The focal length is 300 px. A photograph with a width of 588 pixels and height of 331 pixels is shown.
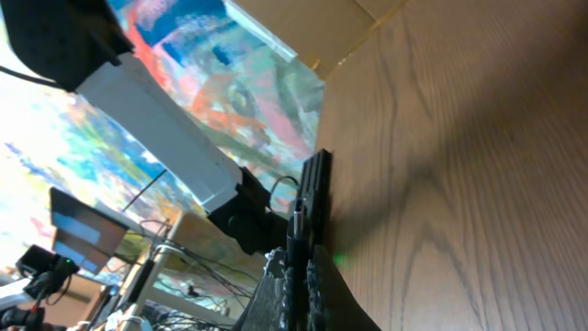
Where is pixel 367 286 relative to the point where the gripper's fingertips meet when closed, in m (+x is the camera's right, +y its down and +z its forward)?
(0.086, 0.102, 0.238)

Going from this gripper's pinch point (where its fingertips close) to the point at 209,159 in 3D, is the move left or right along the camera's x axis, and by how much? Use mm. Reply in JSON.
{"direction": "left", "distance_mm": 94}

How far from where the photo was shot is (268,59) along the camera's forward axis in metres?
0.87

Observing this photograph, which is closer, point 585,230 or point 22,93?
point 585,230

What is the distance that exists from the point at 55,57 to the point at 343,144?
0.43 metres

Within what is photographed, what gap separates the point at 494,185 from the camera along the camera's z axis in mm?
275

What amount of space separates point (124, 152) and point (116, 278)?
63.19 inches

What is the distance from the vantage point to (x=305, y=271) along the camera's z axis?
82mm

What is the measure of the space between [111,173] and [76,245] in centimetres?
70.8

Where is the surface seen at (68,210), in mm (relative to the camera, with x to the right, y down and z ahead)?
(-1124, 232, 1489)

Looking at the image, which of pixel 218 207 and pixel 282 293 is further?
pixel 218 207

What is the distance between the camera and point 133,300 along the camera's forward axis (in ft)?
4.25

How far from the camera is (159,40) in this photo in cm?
89.0

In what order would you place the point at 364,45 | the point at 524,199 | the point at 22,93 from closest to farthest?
the point at 524,199, the point at 364,45, the point at 22,93

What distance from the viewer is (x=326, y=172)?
1.766ft

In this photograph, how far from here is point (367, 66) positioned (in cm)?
65.4

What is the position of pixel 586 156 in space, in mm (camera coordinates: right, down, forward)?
(227, -6, 227)

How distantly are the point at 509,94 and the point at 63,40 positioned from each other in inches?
17.08

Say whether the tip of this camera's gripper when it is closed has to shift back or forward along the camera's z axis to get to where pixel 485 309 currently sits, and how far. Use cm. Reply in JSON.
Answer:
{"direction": "forward", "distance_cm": 13.4}

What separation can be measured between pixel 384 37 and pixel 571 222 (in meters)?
0.56

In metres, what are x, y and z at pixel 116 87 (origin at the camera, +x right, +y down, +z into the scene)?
(-0.169, -0.074, 0.286)

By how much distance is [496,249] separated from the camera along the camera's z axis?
0.24 meters

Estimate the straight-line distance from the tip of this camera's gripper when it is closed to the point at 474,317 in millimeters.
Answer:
216

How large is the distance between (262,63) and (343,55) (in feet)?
0.79

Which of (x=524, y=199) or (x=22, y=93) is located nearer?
(x=524, y=199)

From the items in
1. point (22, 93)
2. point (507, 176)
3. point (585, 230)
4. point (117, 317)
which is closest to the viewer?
point (585, 230)

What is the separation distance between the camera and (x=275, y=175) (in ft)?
4.02
